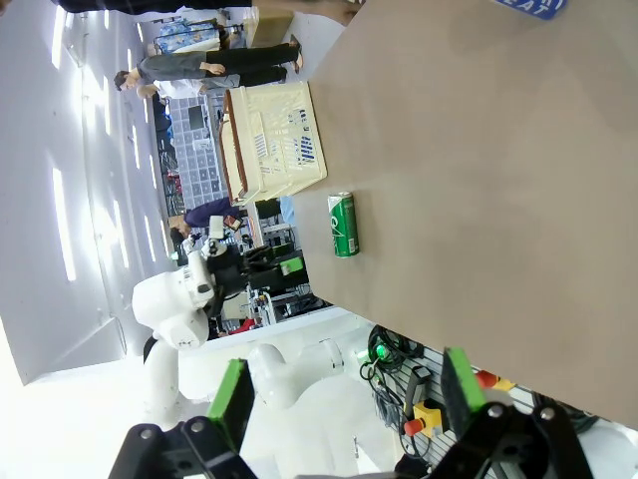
Do you know how wide the green can is? No need to be exact.
Answer:
Around 0.05 metres.
Work out how far the Shopping basket seen at (275, 139) is from the green can seen at (343, 225). No need to be exact.
Answer:
Around 0.26 metres.
What's the overall length of the green can? No need to be exact.
Answer:
Around 0.13 metres.
Estimate how far from the lens the green can is. No need to be exact.
Answer:
Around 0.72 metres.
From where this photo was taken, how far away is the Shopping basket? No need to be exact.
Answer:
Around 0.79 metres.
